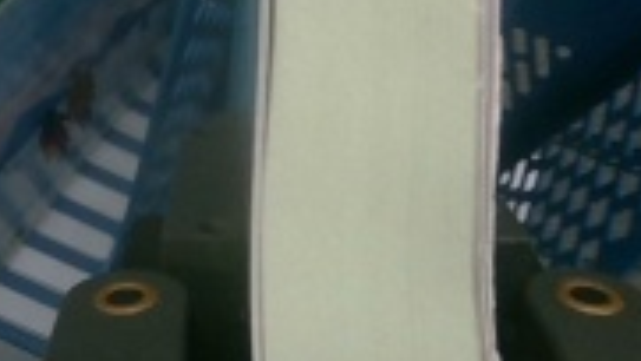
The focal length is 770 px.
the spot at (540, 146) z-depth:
38 centimeters
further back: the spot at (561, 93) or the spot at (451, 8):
the spot at (561, 93)
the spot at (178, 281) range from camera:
8 centimeters
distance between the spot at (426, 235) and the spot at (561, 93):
32 centimeters
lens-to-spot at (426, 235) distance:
7 centimeters
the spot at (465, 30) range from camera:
8 centimeters
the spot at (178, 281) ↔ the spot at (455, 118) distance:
3 centimeters
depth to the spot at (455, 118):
7 centimeters
